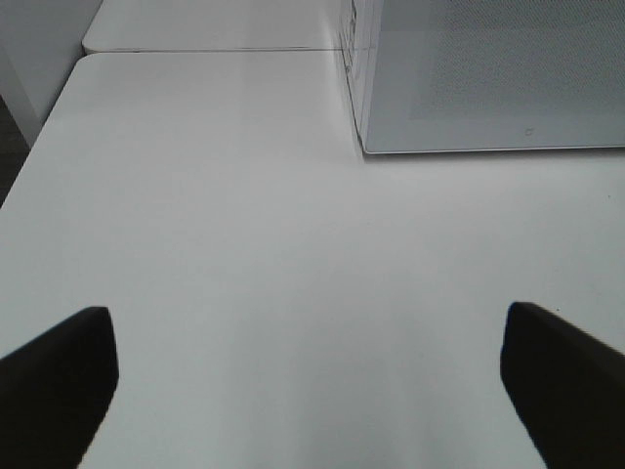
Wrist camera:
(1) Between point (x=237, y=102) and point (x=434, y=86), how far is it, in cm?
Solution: 24.8 centimeters.
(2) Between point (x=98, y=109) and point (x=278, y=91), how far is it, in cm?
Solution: 21.9 centimeters.
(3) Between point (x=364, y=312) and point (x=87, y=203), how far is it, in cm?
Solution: 29.2 centimeters.
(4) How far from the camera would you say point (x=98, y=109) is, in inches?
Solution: 23.1 inches.
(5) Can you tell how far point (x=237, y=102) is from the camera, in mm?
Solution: 596 millimeters.
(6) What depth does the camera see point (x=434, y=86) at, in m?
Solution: 0.461 meters.
